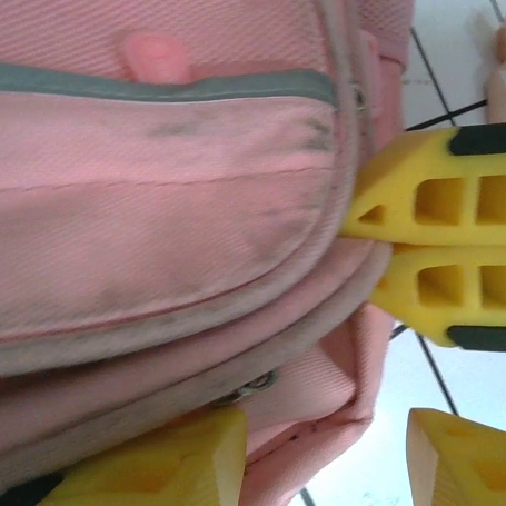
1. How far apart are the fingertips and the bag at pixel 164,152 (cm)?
Distance is 7 centimeters.
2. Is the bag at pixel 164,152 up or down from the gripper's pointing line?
You'd move up.
